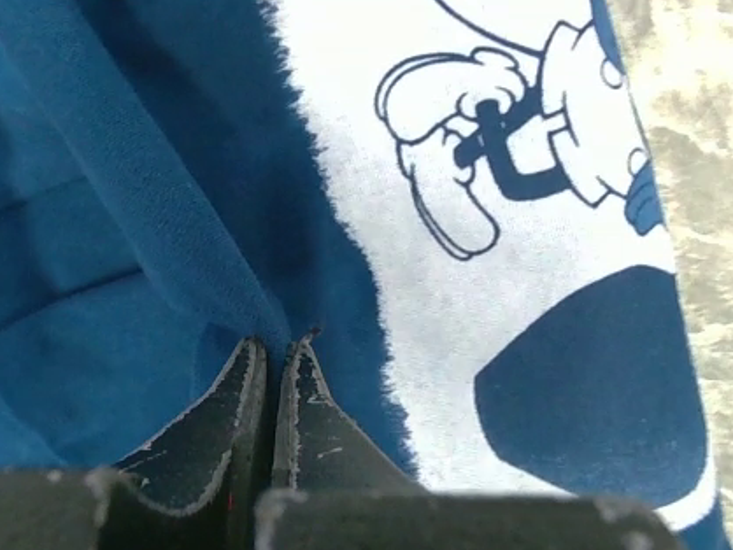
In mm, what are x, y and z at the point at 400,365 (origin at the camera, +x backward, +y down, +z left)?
(-185, 24, -9)

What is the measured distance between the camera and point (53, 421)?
198mm

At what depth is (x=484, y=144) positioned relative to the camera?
0.573 feet

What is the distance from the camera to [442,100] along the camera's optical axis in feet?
0.570

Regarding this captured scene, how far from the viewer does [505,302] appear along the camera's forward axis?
182 mm

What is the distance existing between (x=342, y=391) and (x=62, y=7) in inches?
4.61

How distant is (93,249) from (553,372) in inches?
5.23

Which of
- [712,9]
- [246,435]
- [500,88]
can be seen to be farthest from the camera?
[712,9]

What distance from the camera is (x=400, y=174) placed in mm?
179

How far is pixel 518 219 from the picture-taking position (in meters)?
0.178

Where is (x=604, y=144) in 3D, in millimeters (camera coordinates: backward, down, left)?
(-173, -32, -58)

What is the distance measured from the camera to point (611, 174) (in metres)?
0.175

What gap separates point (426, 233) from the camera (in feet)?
0.594

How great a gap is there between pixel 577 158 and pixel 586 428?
7.0cm

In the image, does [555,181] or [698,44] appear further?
[698,44]

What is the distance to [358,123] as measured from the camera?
0.583ft

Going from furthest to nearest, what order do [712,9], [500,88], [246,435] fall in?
[712,9] > [500,88] > [246,435]

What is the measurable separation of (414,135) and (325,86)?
2.6cm

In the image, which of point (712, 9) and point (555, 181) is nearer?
point (555, 181)

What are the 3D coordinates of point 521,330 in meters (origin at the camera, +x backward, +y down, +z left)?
(-0.182, 0.014, -0.040)

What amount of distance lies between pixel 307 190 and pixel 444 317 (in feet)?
0.162

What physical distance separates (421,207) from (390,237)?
0.011 m

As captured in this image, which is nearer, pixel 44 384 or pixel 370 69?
pixel 370 69
